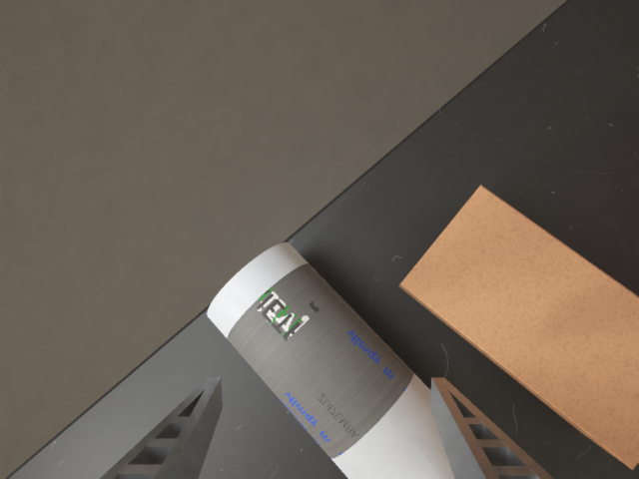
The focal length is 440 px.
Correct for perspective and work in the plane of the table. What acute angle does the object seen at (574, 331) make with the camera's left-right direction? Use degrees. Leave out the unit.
40
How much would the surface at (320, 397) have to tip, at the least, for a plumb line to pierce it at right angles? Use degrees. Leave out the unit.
13
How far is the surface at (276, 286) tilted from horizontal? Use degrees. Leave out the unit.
26
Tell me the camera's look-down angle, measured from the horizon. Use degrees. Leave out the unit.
78
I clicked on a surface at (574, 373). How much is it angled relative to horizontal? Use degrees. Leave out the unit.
0
